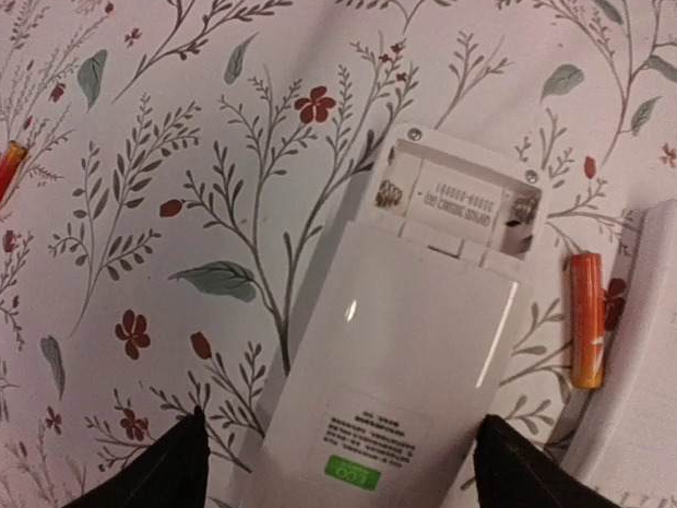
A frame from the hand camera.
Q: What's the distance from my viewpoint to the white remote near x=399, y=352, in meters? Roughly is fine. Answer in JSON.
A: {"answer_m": 0.09}
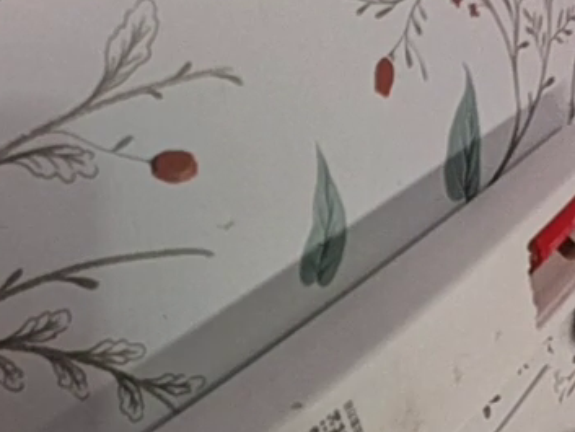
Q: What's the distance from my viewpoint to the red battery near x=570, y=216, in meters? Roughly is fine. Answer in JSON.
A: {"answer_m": 0.12}
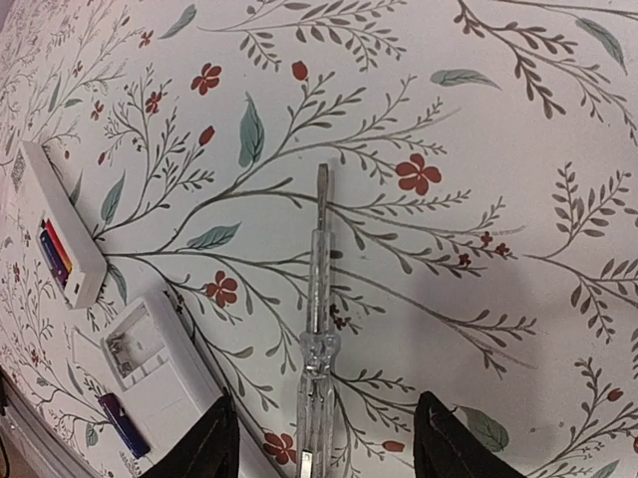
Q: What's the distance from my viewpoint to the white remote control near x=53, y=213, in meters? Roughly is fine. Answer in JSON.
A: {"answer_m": 0.16}
